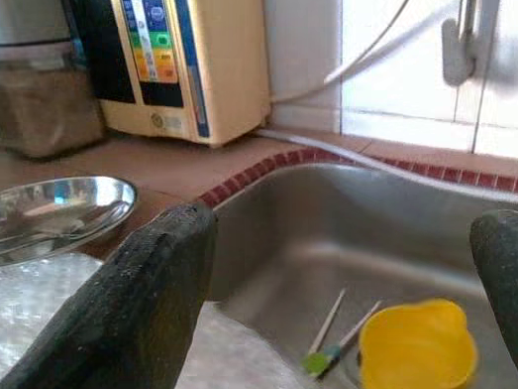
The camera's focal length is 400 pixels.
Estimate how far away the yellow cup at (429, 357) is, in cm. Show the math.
True size ≈ 11.1 cm
Endpoints: (360, 359), (478, 356)
Apparent size = √((478 - 360)² + (359 - 356)²) = 118 px
Distance from the camera = focal length · true size / apparent size = 400 · 11.1 / 118 = 37.6 cm
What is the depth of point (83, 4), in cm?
52.7
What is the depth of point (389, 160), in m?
0.52
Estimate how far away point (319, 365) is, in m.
0.42
